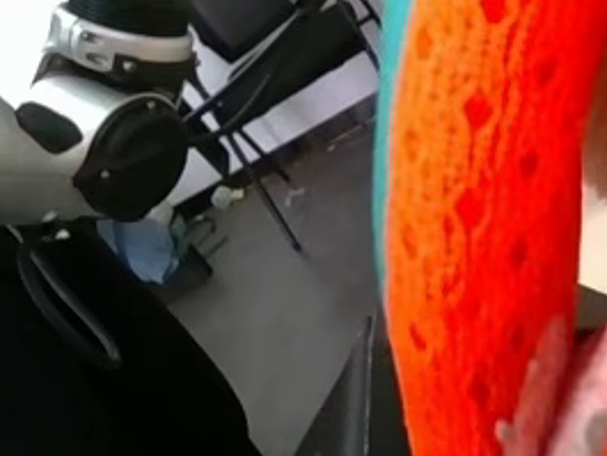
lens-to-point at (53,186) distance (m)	0.43
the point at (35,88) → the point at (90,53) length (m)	0.03
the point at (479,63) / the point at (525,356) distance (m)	0.02
